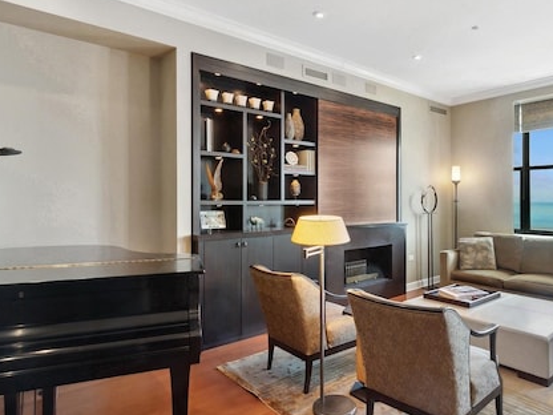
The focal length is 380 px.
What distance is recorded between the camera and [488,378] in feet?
6.52

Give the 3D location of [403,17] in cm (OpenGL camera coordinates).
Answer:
(121, 180, -334)

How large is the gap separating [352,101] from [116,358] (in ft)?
12.9

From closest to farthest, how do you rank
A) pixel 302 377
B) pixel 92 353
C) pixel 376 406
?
pixel 92 353
pixel 376 406
pixel 302 377

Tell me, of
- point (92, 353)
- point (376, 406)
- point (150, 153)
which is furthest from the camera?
point (150, 153)

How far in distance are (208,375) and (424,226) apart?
4.07 meters

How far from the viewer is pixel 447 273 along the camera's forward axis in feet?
15.6

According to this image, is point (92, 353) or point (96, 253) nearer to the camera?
point (92, 353)

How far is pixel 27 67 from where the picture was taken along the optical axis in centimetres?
334

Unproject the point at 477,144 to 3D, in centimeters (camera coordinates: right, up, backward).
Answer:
(329, 103, -565)

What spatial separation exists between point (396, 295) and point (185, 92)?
3.86 m

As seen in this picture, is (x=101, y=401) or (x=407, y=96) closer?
(x=101, y=401)

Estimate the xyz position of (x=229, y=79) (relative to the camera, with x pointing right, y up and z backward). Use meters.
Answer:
(-0.48, 1.39, -4.11)

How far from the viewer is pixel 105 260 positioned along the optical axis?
2567 mm

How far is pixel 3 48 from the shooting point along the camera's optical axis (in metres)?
3.25

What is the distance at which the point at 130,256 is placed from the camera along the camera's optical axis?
2712 millimetres

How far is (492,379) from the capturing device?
2013 millimetres

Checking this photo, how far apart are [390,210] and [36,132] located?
4099 mm

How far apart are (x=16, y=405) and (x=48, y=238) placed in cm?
144

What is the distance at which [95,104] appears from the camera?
362 centimetres

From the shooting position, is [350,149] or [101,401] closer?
[101,401]

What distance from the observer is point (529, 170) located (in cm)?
508

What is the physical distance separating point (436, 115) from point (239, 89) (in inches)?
138
